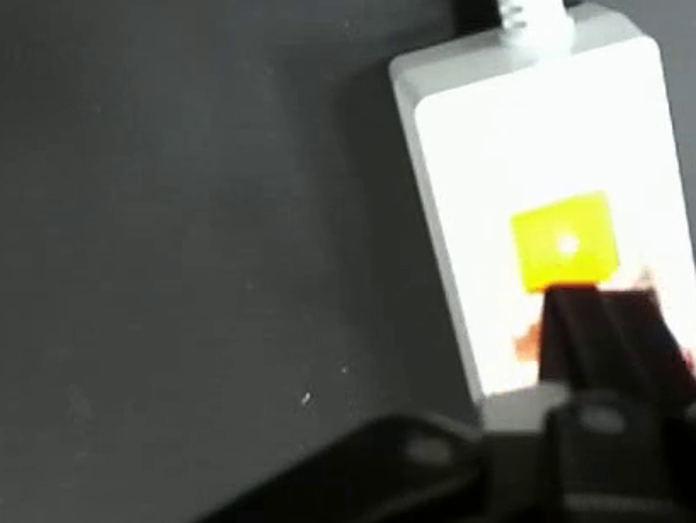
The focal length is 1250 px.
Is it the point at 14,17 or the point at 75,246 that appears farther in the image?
the point at 75,246

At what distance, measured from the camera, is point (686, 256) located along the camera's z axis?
256mm

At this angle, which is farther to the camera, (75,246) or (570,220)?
(75,246)

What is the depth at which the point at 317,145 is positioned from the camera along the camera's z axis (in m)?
0.28

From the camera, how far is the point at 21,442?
29.6 centimetres

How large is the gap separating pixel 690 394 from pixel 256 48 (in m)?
0.15

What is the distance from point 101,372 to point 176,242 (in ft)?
0.12

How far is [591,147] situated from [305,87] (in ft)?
0.21

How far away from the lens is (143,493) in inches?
12.01

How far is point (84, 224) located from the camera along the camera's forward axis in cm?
27.7

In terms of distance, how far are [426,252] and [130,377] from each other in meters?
0.07

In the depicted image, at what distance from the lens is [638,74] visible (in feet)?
0.79

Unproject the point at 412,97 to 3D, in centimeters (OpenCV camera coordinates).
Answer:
(1.3, -3.2, 24.0)

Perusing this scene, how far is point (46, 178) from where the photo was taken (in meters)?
0.27

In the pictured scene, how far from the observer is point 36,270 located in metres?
0.28

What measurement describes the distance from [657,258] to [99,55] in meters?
0.12

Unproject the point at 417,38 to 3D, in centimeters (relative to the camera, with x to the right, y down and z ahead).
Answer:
(1.5, -4.9, 27.0)

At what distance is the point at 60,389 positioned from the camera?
292 mm

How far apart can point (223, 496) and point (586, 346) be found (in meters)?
0.18

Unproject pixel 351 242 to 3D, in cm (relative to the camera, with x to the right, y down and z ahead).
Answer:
(0.1, -0.4, 28.7)
